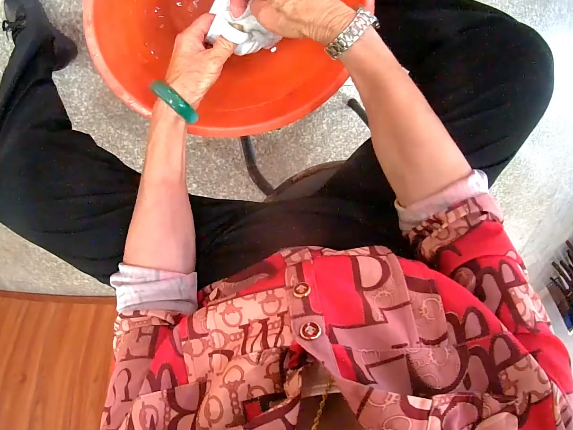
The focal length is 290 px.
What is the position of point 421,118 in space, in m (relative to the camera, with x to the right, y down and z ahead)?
(0.114, -0.074, 0.212)

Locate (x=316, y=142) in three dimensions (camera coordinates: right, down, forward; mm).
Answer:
(75, -170, 677)

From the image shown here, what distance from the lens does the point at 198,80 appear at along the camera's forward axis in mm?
252

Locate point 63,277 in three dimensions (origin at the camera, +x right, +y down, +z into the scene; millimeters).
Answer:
(-809, 260, 836)

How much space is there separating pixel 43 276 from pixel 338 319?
1.135 metres

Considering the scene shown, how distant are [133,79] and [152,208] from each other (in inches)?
8.02

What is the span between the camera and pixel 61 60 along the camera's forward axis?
0.350 meters

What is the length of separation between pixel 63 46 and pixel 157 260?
47.0cm

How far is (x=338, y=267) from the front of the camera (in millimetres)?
208

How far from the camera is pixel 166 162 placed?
0.860 feet

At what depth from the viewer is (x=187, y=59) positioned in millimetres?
242

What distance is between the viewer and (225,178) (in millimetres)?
695

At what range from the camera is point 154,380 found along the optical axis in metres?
0.153

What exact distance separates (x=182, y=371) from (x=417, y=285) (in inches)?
6.72

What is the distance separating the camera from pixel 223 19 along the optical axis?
248mm

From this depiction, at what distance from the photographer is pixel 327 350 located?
0.156 meters

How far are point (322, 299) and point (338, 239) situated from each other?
0.127 meters
